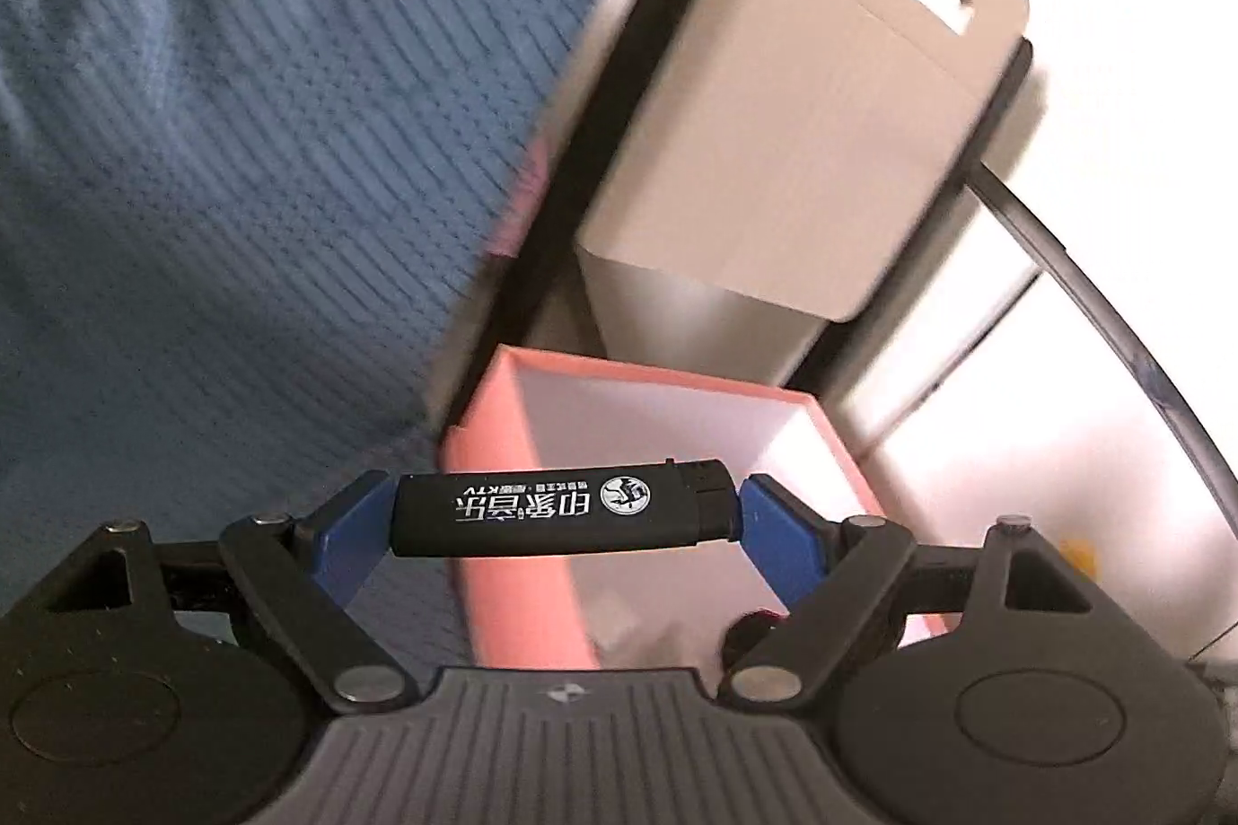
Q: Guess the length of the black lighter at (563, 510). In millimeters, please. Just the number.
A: 71
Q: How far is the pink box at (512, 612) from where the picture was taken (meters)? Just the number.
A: 0.370
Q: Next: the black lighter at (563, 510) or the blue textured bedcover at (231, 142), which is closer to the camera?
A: black lighter
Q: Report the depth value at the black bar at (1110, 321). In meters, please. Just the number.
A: 0.436
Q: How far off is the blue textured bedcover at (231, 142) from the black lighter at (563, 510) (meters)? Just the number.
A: 0.310
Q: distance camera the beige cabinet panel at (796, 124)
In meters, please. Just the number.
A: 0.436
